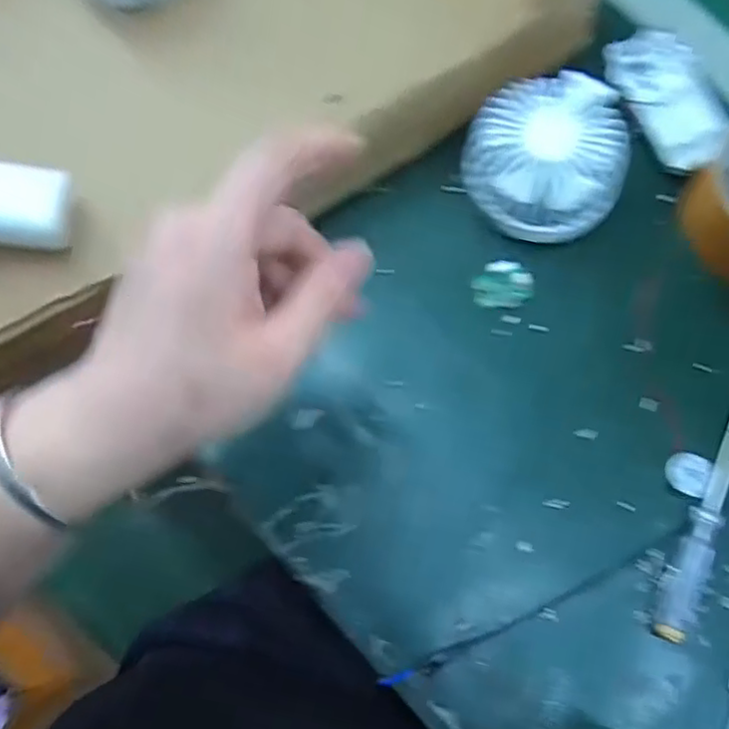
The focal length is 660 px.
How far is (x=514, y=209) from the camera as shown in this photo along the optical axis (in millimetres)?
403

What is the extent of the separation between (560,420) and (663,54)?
9.95 inches

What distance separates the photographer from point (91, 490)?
0.838 ft

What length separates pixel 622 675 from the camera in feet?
1.065

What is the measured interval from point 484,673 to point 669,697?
9.9 centimetres

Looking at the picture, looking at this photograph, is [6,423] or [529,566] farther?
[529,566]

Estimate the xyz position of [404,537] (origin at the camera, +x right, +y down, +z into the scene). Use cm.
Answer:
(2.4, 10.1, 36.3)

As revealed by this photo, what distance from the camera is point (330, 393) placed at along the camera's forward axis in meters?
0.391

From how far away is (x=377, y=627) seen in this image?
344 mm

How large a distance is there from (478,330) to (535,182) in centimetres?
8.8

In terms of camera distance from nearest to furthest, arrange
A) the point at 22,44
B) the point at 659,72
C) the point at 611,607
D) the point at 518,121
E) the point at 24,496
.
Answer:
the point at 24,496
the point at 611,607
the point at 518,121
the point at 659,72
the point at 22,44

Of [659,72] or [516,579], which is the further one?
[659,72]

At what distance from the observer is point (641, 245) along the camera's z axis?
1.382ft

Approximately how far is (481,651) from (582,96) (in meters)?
0.322

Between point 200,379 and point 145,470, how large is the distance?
4.3 cm

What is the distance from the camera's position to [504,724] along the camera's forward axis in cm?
32.2

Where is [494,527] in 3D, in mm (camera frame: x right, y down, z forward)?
(76, 95, 362)

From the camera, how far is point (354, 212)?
434 mm

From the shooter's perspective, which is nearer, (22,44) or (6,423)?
(6,423)

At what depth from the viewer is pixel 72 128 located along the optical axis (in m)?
0.567

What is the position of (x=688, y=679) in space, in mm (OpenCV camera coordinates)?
(174, 169, 318)

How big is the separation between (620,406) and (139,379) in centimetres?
26.7

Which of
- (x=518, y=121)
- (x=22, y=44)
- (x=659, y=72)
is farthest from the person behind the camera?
(x=22, y=44)
